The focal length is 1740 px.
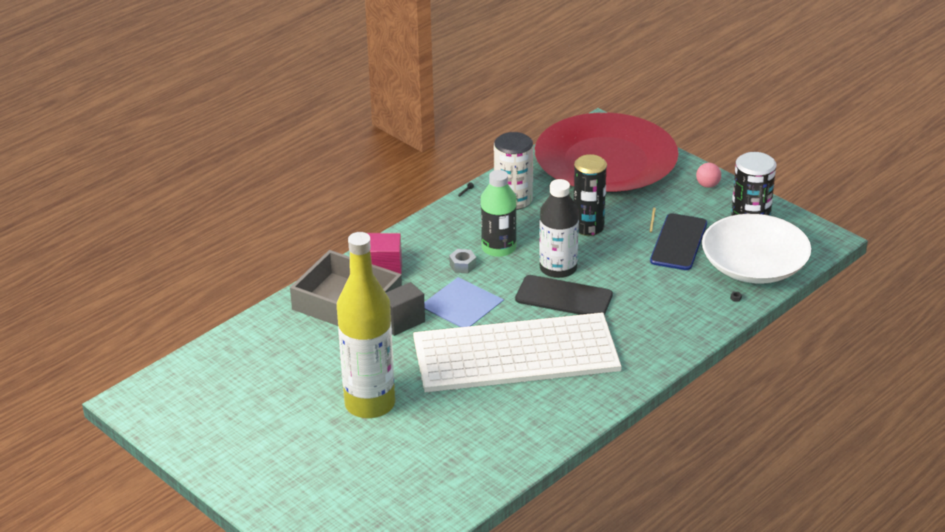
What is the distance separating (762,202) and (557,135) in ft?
1.43

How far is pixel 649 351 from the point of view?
268.8 cm

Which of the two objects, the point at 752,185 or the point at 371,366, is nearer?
the point at 371,366

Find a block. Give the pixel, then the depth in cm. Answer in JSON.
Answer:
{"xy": [406, 308], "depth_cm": 270.9}

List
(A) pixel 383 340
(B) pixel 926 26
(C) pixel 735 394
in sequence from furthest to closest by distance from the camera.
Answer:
(B) pixel 926 26 → (C) pixel 735 394 → (A) pixel 383 340

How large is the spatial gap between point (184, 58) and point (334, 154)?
673 mm

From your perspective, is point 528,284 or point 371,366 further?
point 528,284

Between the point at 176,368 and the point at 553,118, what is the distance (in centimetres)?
212.1

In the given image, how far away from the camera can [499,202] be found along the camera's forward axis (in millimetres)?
2827

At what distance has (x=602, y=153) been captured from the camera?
10.248ft

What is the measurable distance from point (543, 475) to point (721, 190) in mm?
779

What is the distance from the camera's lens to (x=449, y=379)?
8.597 feet

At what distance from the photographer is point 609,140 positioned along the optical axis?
124.25 inches

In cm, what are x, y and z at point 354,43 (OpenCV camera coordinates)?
(-33.4, -63.1, 494.1)

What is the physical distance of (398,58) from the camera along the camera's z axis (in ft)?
14.35

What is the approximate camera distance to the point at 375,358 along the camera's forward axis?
2.51 meters

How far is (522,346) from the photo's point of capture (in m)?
2.68

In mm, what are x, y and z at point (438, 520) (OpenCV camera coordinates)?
(-47, 351, 2405)

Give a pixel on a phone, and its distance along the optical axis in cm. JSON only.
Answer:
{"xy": [563, 295], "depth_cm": 278.8}
